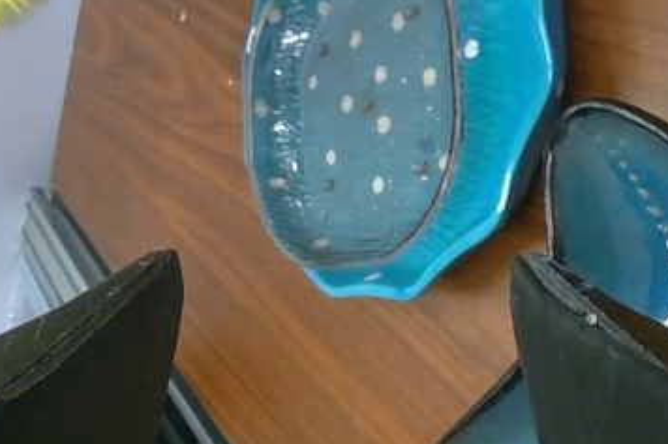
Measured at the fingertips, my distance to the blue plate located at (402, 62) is eighteen centimetres.
